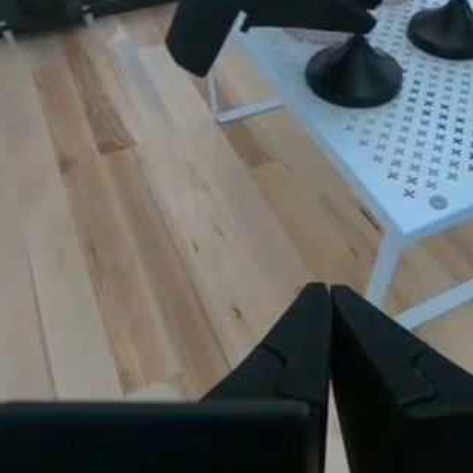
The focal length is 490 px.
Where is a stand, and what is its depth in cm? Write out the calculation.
Location: (353, 74)
Edge pixels: (326, 48), (382, 103)
Size in the image = √((382 − 326)² + (103 − 48)²) = 78 px
Actual size ≈ 5.7 cm
Depth = focal length × actual size / size in the image = 490 × 5.7 / 78 = 35.8 cm
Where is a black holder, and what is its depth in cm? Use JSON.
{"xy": [448, 30], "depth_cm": 37.5}
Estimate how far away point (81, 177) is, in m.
0.501
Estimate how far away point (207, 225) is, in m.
0.464
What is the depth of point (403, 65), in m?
0.371
